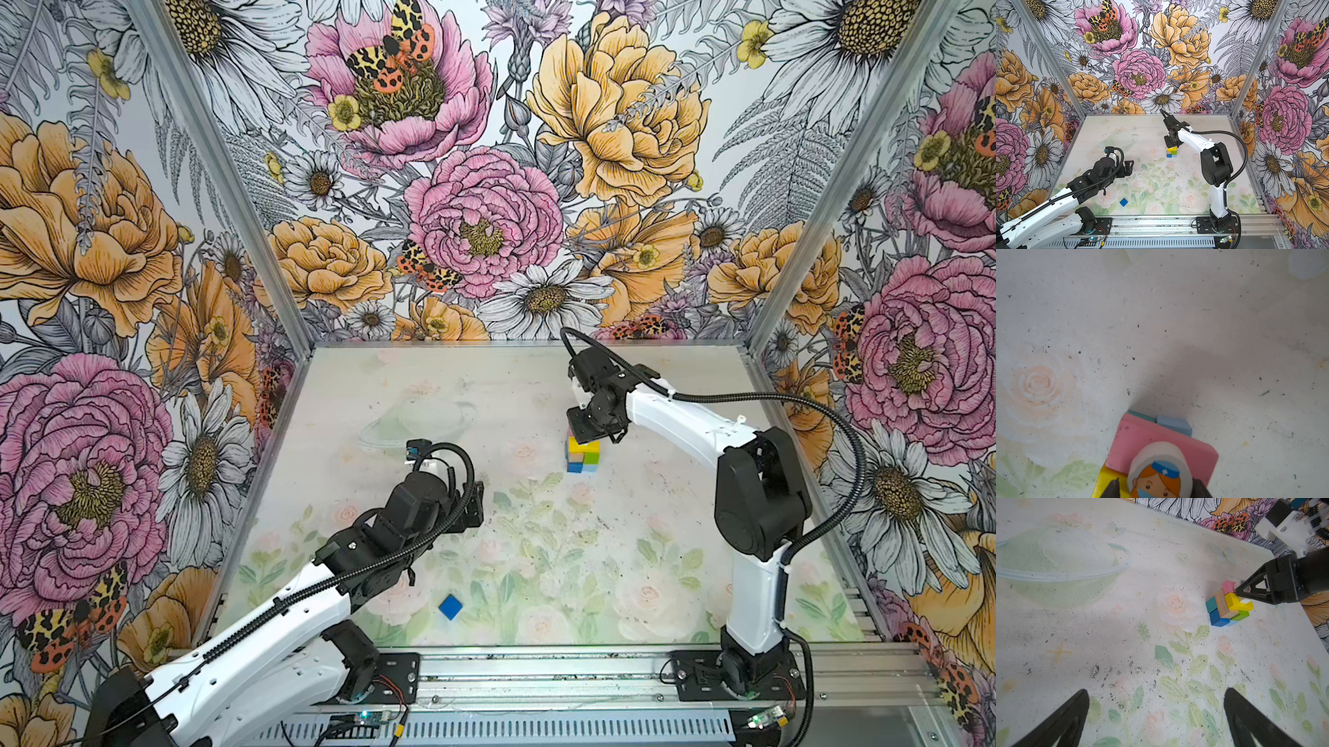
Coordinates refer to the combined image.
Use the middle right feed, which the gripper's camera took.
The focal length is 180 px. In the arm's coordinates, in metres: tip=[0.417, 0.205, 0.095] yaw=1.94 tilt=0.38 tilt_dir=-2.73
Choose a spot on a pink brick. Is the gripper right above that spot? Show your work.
Pink brick: pixel (1153, 438)
Where the gripper would land: (1153, 489)
Gap right in the picture ≈ 0.000 m
Gap up in the picture ≈ 0.025 m
Picture right, in the arm's axes = (cos(yaw), sin(yaw)) = (cos(1.94), sin(1.94)) = (-0.361, 0.933)
Picture up, in the arm's axes = (-sin(yaw), cos(yaw)) = (-0.933, -0.361)
Move = gap right × picture right + gap up × picture up = 0.000 × (-0.361, 0.933) + 0.025 × (-0.933, -0.361) = (-0.023, -0.009) m
Goal = tip + move = (0.417, 0.205) + (-0.023, -0.009) = (0.394, 0.196) m
Distance to move = √((-0.023)² + (-0.009)²) = 0.025 m
Lined up (within 0.02 m)? 0.025 ≥ 0.02, so no
